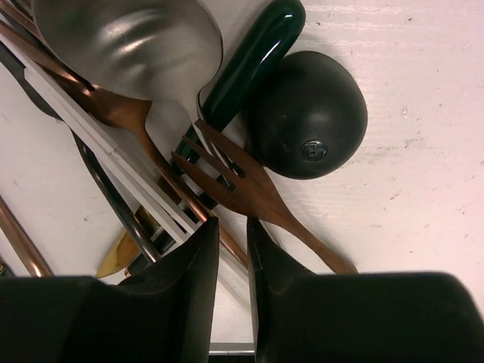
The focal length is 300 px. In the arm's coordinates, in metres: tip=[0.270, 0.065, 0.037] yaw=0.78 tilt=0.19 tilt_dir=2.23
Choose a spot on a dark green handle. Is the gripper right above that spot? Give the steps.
Dark green handle: pixel (253, 57)
Where the gripper would land: (233, 205)
Offset right in the image ≈ 0.009 m
Offset up in the image ≈ 0.079 m
Image right, in the arm's axes = (cos(yaw), sin(yaw)) = (cos(0.78), sin(0.78)) = (0.711, 0.703)
Image up, in the arm's axes = (-sin(yaw), cos(yaw)) = (-0.703, 0.711)
Move = offset right × image right + offset up × image up = 0.009 × (0.711, 0.703) + 0.079 × (-0.703, 0.711) = (-0.049, 0.062) m
Goal = tip + move = (0.270, 0.065) + (-0.049, 0.062) = (0.221, 0.127) m
Distance to move = √((-0.049)² + 0.062²) = 0.079 m
Lined up (within 0.02 m)? 0.079 ≥ 0.02, so no
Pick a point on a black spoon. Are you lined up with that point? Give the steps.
Black spoon: pixel (310, 113)
Where the gripper would land: (233, 205)
Offset right in the image ≈ 0.028 m
Offset up in the image ≈ 0.064 m
Image right, in the arm's axes = (cos(yaw), sin(yaw)) = (cos(0.78), sin(0.78)) = (0.711, 0.703)
Image up, in the arm's axes = (-sin(yaw), cos(yaw)) = (-0.703, 0.711)
Move = offset right × image right + offset up × image up = 0.028 × (0.711, 0.703) + 0.064 × (-0.703, 0.711) = (-0.025, 0.065) m
Goal = tip + move = (0.270, 0.065) + (-0.025, 0.065) = (0.245, 0.130) m
Distance to move = √((-0.025)² + 0.065²) = 0.070 m
Lined up (within 0.02 m)? 0.070 ≥ 0.02, so no
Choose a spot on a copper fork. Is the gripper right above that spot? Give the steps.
Copper fork: pixel (242, 181)
Where the gripper would land: (233, 205)
Offset right in the image ≈ 0.005 m
Offset up in the image ≈ 0.030 m
Image right, in the arm's axes = (cos(yaw), sin(yaw)) = (cos(0.78), sin(0.78)) = (0.711, 0.703)
Image up, in the arm's axes = (-sin(yaw), cos(yaw)) = (-0.703, 0.711)
Move = offset right × image right + offset up × image up = 0.005 × (0.711, 0.703) + 0.030 × (-0.703, 0.711) = (-0.018, 0.025) m
Goal = tip + move = (0.270, 0.065) + (-0.018, 0.025) = (0.252, 0.090) m
Distance to move = √((-0.018)² + 0.025²) = 0.031 m
Lined up (within 0.02 m)? 0.031 ≥ 0.02, so no
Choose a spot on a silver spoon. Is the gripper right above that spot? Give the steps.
Silver spoon: pixel (128, 45)
Where the gripper would land: (233, 205)
Offset right in the image ≈ -0.029 m
Offset up in the image ≈ 0.086 m
Image right, in the arm's axes = (cos(yaw), sin(yaw)) = (cos(0.78), sin(0.78)) = (0.711, 0.703)
Image up, in the arm's axes = (-sin(yaw), cos(yaw)) = (-0.703, 0.711)
Move = offset right × image right + offset up × image up = -0.029 × (0.711, 0.703) + 0.086 × (-0.703, 0.711) = (-0.081, 0.041) m
Goal = tip + move = (0.270, 0.065) + (-0.081, 0.041) = (0.189, 0.106) m
Distance to move = √((-0.081)² + 0.041²) = 0.091 m
Lined up (within 0.02 m)? 0.091 ≥ 0.02, so no
